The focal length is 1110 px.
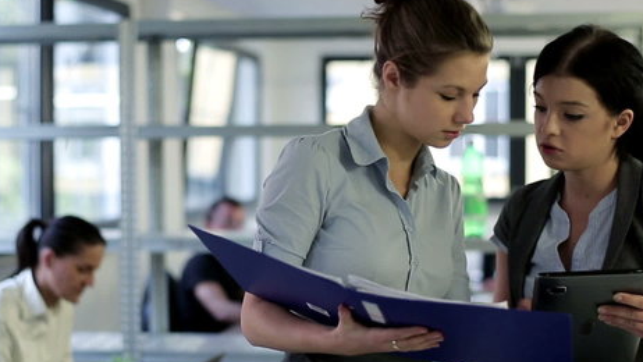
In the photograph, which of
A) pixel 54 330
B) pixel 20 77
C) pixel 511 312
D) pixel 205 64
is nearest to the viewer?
pixel 511 312

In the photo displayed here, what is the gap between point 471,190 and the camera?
5.06 m

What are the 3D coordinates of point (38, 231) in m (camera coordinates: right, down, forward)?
(-1.19, 0.21, 4.66)

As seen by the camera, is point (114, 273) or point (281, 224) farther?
point (114, 273)

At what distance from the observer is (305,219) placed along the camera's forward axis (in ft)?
4.78

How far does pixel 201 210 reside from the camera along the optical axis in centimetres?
833

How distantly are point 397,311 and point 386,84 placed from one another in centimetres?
35

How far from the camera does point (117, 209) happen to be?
662cm

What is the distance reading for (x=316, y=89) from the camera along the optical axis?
10.3 meters

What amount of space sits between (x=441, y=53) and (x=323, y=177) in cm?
23

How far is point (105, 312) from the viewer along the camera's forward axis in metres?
6.05

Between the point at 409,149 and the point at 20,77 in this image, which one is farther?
the point at 20,77

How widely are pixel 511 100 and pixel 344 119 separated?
5.00ft

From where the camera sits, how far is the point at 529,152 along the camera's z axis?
10103 millimetres

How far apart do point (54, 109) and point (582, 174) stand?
439cm

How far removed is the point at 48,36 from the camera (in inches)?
152

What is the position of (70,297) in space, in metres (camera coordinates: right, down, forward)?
(-0.73, 0.34, 3.21)

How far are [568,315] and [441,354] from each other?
216 millimetres

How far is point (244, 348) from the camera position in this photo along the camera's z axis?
3.74 metres

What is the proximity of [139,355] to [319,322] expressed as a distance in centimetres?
239

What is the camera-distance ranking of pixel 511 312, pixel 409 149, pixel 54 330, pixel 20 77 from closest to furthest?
1. pixel 511 312
2. pixel 409 149
3. pixel 54 330
4. pixel 20 77

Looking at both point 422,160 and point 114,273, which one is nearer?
point 422,160

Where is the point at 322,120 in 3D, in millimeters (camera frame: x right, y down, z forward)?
(6, -555, 10219)
